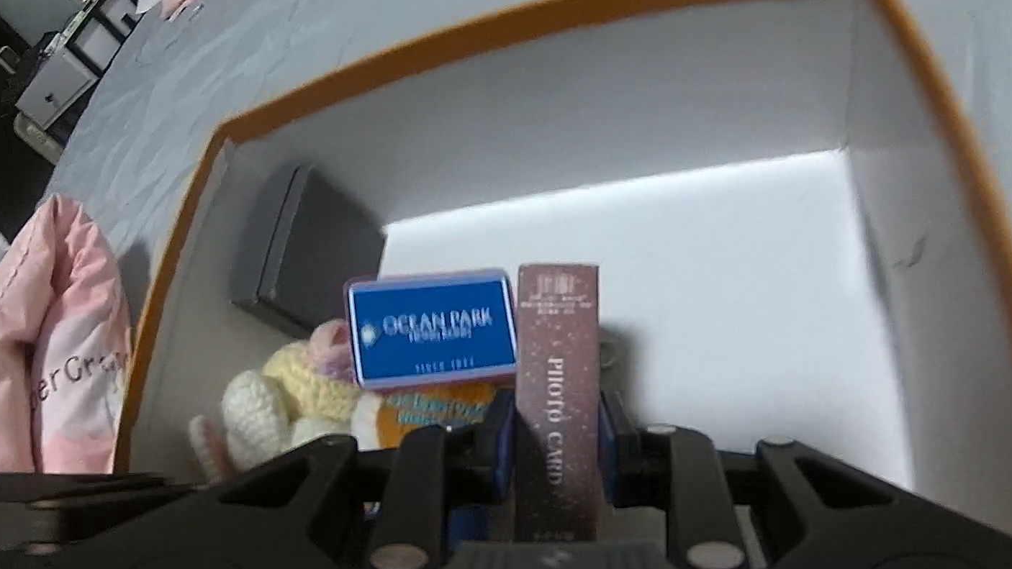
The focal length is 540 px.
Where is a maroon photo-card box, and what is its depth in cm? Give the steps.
Location: (558, 367)
Edge pixels: (515, 403), (599, 401)
Size in the image = sqrt((599 - 515)^2 + (403 - 401)^2) = 84 px
Real size: about 2.1 cm
Depth = focal length * real size / size in the image = 540 * 2.1 / 84 = 13.5 cm
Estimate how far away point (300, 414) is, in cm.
19.4
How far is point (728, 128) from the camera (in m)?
0.229
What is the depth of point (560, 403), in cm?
13.0
